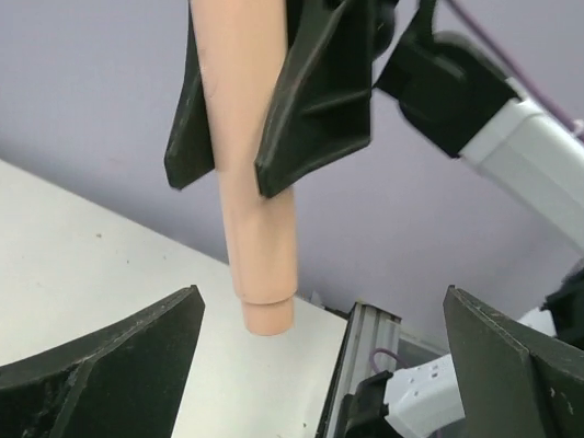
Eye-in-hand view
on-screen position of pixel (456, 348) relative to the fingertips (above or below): Below.
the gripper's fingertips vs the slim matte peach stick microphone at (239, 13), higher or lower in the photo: Lower.
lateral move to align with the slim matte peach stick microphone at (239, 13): Left: 3 centimeters.
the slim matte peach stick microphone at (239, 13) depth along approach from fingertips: 8 centimeters.
